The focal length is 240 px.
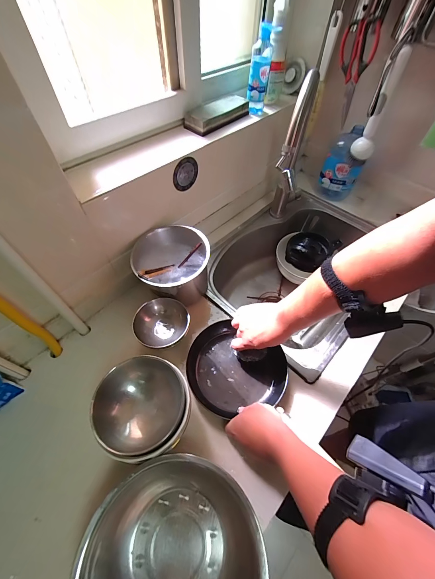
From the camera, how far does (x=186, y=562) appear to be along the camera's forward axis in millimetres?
363

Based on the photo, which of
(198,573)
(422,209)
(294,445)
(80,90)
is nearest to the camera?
(422,209)

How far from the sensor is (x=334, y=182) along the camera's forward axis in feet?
2.751

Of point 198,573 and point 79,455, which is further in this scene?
point 79,455

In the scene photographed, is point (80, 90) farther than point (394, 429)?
Yes

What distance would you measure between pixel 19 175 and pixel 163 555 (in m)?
0.593

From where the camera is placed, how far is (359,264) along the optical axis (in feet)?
0.974

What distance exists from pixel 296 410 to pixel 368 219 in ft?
2.231

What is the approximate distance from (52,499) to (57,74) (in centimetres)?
96.3

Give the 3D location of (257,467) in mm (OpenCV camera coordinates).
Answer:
(70, 313, 427)

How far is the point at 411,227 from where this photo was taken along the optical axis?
258mm

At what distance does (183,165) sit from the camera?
0.550 meters

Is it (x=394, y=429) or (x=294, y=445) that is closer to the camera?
(x=294, y=445)

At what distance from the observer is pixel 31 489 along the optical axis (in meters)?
0.427

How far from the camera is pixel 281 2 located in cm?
58.4

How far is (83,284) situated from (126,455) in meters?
0.357

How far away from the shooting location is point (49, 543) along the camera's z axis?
379 millimetres

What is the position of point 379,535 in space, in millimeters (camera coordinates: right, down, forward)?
(131, 199, 197)

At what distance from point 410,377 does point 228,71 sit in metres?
1.404

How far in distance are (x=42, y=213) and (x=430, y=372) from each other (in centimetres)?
150.5

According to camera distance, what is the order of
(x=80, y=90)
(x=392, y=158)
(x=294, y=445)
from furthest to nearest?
(x=392, y=158)
(x=80, y=90)
(x=294, y=445)

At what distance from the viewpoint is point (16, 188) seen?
347mm

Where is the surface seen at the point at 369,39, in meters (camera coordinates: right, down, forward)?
(0.388, -0.639, 0.621)
